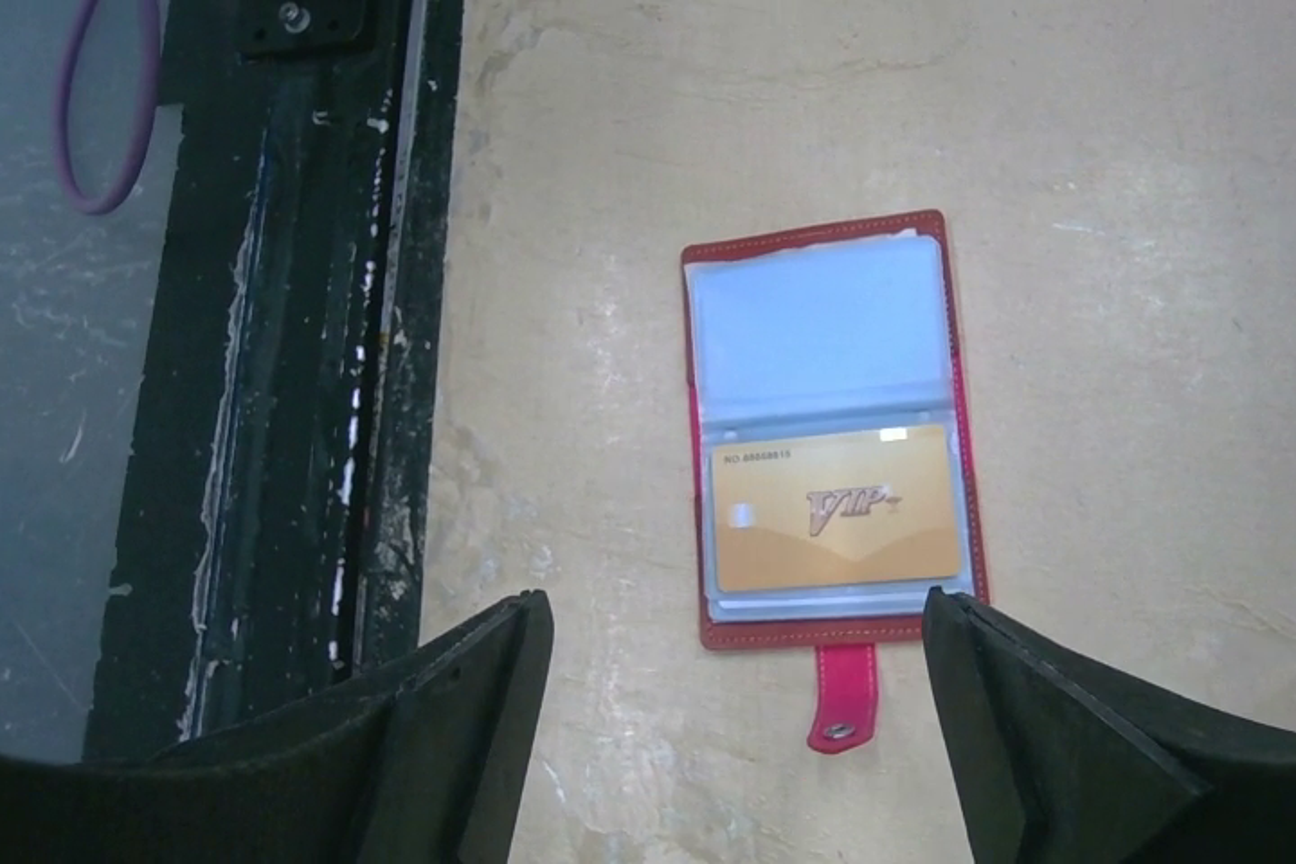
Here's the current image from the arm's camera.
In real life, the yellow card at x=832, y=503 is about 0.085 m long.
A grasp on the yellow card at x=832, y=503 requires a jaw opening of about 0.053 m.
